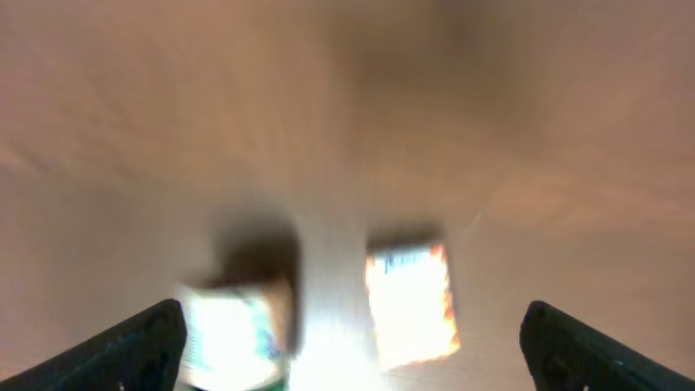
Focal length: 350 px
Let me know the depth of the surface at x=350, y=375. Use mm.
Close to 276 millimeters.
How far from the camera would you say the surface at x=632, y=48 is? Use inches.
Depth: 10.7 inches.
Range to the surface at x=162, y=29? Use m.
Approximately 0.275 meters.
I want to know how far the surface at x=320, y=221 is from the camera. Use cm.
The depth is 27.5 centimeters.
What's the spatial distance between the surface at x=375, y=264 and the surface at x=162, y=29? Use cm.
24.8 centimeters or so.
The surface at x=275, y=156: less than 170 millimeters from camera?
No.
